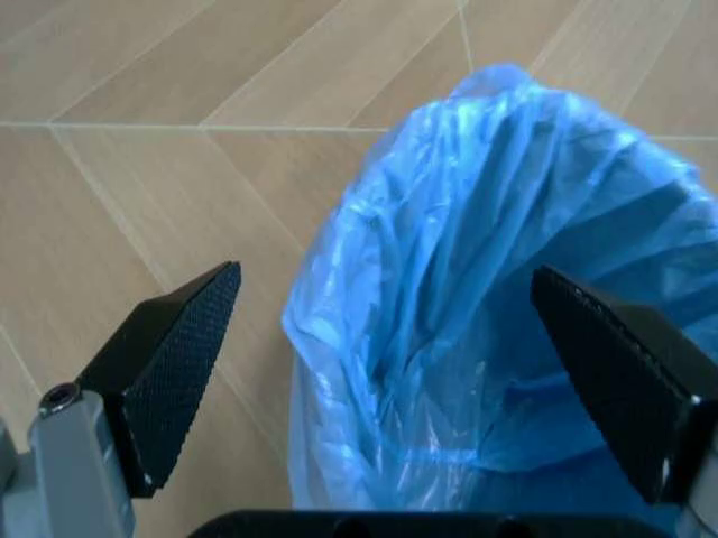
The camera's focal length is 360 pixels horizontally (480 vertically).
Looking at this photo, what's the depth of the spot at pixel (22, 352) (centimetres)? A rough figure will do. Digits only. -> 38
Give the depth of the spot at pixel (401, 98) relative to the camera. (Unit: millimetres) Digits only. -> 529
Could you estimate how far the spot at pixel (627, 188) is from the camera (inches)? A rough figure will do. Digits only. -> 8
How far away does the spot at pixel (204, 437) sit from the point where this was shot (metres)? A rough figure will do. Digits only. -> 0.37
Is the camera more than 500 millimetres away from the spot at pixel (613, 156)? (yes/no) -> no
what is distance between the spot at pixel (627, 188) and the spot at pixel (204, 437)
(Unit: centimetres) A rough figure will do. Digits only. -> 39
